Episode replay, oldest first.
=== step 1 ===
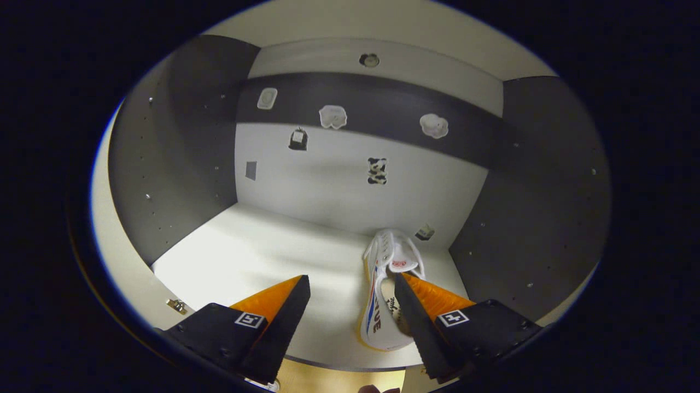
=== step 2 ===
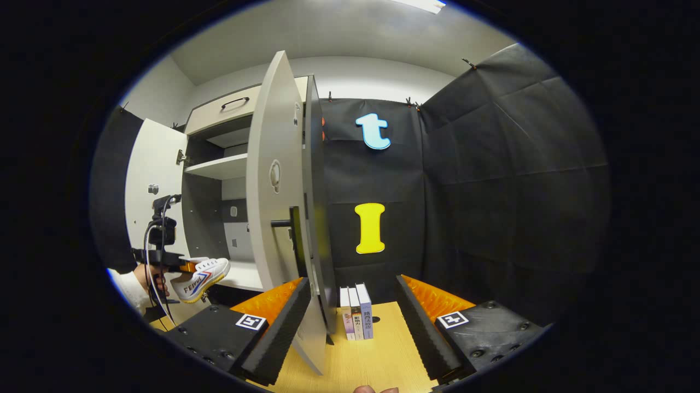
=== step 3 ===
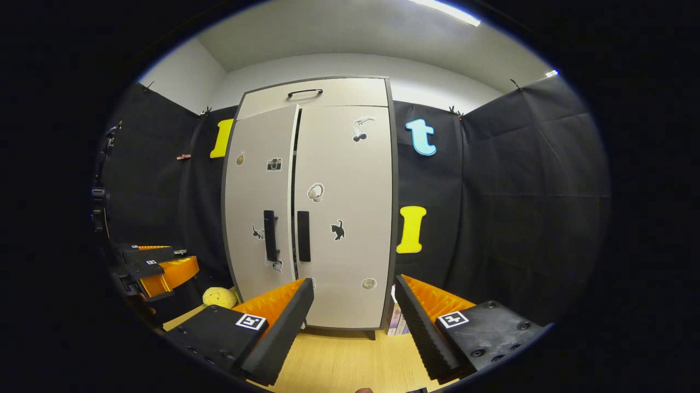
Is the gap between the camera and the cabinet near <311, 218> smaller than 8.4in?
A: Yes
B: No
B
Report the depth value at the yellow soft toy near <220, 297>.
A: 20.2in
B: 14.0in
A
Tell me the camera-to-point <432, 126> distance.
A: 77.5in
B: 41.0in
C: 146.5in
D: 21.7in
B
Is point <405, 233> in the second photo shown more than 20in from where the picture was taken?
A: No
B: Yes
B
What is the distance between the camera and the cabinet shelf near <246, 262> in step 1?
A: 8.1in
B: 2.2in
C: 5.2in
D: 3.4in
A
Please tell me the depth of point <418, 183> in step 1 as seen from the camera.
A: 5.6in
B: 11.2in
B
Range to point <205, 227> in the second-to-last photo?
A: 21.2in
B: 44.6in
A
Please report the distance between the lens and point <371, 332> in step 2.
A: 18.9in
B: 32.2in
A
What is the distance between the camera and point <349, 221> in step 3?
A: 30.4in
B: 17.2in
B
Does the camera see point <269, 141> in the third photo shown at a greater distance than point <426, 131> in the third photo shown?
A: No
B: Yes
A
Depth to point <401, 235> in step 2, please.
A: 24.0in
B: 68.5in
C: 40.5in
C
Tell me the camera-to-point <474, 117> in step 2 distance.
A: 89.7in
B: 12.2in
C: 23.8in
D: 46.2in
C
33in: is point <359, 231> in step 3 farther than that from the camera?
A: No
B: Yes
A
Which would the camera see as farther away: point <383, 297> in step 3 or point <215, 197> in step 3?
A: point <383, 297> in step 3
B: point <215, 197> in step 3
B
